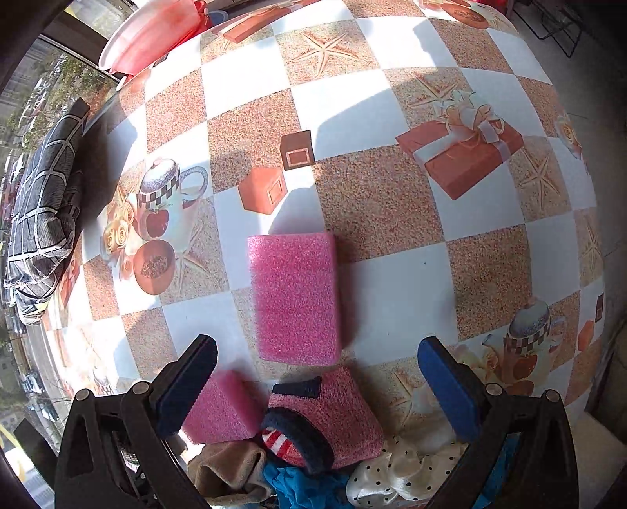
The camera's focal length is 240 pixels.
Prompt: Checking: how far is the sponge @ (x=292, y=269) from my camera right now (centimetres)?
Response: 12.5 centimetres.

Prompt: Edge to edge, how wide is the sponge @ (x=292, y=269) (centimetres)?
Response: 4.6 centimetres.

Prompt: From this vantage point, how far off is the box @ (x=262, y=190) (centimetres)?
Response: 14.7 centimetres.

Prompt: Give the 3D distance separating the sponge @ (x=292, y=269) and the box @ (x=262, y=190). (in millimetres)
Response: 60 millimetres.

